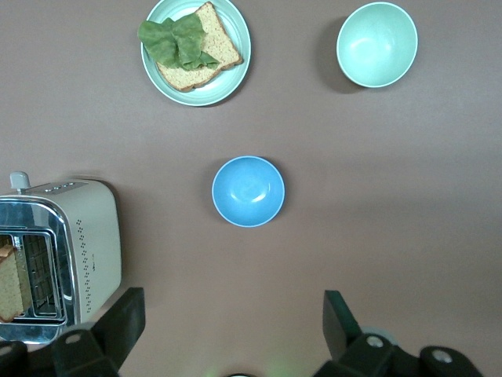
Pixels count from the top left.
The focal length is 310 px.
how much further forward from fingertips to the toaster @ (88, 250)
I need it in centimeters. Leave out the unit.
34.7
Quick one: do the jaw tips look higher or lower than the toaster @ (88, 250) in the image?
lower
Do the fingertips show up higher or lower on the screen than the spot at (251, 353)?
higher
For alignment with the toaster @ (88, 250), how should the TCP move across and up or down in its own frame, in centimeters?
left by 27.3; down by 6.9
